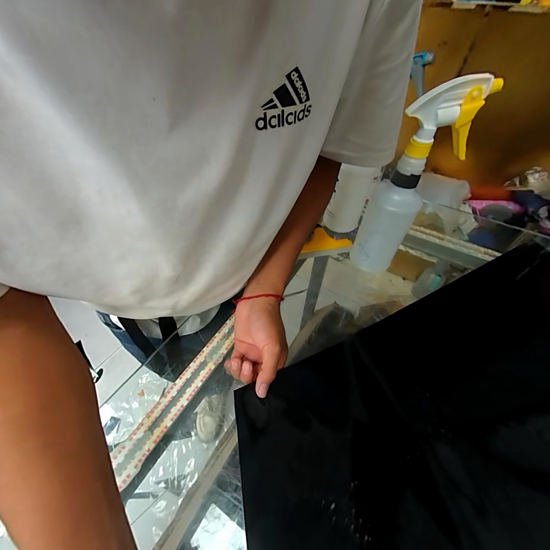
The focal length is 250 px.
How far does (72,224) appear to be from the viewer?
193mm

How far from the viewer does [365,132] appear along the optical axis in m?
0.283

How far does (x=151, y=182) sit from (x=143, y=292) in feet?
0.432

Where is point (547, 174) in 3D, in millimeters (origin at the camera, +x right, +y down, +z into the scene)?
(1476, -542, 1345)

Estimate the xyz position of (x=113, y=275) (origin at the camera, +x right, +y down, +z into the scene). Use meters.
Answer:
(-0.154, 0.001, 0.237)

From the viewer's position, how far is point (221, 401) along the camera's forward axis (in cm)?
109.4

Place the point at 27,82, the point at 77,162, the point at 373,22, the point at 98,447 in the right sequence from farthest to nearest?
the point at 98,447, the point at 373,22, the point at 77,162, the point at 27,82

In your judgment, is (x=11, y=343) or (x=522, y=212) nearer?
(x=11, y=343)

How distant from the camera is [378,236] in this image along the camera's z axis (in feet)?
1.488

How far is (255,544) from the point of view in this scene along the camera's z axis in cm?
24.6

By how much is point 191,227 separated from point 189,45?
4.80 inches

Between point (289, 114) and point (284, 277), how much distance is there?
0.216m

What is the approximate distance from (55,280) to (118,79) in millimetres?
173

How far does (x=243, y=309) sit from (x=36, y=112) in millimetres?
279

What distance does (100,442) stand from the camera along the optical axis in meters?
0.231

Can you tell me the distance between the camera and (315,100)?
8.16 inches

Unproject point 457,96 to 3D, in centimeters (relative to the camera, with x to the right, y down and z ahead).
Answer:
(23.0, -22.5, 31.3)

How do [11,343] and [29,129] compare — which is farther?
[11,343]

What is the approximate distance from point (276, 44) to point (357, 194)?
400mm

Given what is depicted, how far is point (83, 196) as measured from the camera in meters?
0.179

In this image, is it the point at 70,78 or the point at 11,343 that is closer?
the point at 70,78

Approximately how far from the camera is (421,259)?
161.7 cm

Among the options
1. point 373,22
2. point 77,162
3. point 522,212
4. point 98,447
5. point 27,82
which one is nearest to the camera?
point 27,82
